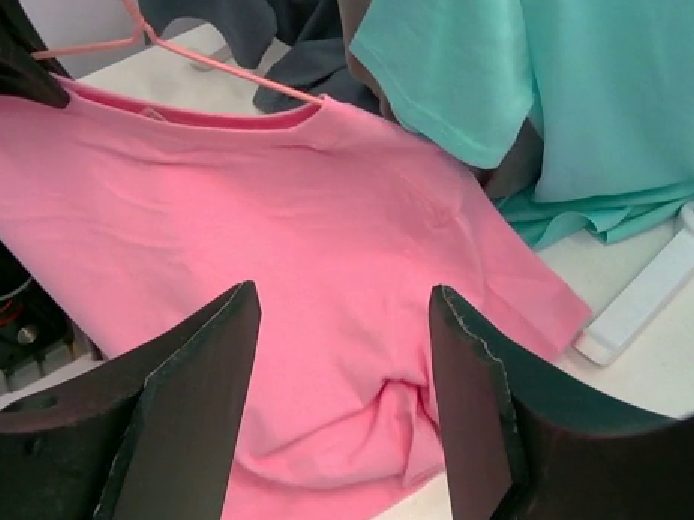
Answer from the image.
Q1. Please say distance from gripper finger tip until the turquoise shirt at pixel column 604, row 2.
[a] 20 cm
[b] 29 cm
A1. b

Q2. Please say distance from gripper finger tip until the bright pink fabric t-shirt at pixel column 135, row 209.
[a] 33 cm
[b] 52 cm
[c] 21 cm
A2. a

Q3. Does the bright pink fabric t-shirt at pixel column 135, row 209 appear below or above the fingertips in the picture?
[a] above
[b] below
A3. a

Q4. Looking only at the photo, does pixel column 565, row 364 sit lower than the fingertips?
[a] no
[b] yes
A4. b

